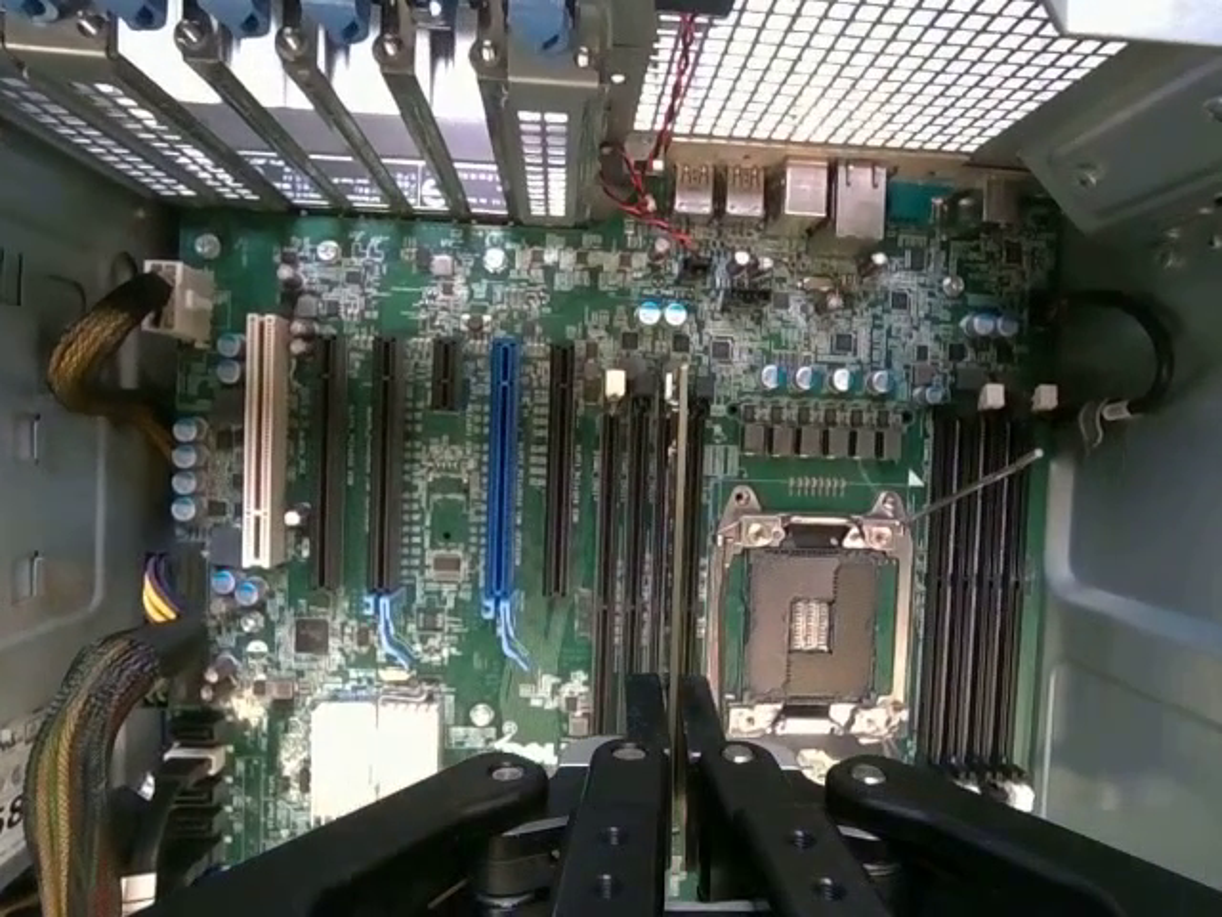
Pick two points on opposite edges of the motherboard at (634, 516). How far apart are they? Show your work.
True size ≈ 31.8 cm
Edge pixels: (179, 538), (1039, 498)
Apparent size = √((1039 − 179)² + (538 − 498)²) = 861 px
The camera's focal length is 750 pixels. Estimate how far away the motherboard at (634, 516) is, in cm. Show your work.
Distance from the camera = focal length × true size / apparent size = 750 × 31.8 / 861 = 27.7 cm
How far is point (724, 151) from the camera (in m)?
0.243
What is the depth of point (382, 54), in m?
0.159
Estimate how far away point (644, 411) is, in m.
0.270
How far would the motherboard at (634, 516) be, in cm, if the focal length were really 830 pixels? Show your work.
Distance from the camera = focal length × true size / apparent size = 830 × 31.8 / 861 = 30.7 cm
